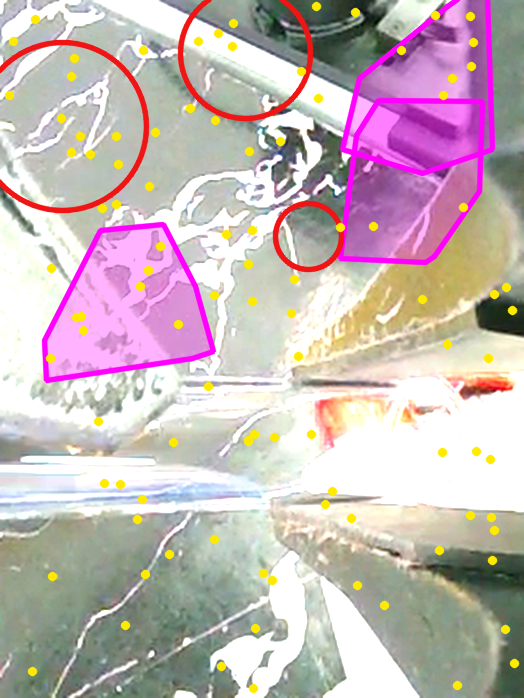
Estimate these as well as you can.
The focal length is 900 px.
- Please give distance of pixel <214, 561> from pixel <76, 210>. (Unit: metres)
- ~0.181 meters.
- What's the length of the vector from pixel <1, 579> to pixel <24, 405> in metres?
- ~0.285 meters.
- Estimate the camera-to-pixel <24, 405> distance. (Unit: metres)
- ~0.091 meters.
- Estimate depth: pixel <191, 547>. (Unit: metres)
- ~0.340 meters.
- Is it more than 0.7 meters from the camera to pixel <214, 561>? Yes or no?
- No.
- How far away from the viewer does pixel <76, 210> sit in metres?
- ~0.419 meters.
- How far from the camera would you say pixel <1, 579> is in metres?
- ~0.350 meters.
